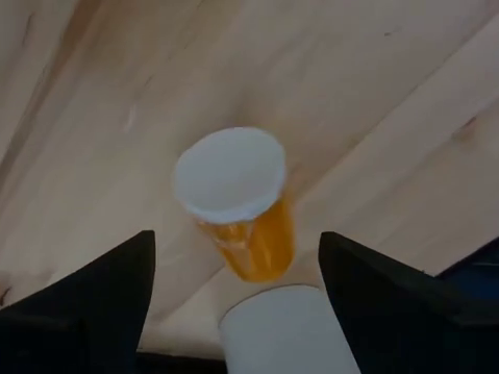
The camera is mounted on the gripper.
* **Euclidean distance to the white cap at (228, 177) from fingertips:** 29 millimeters
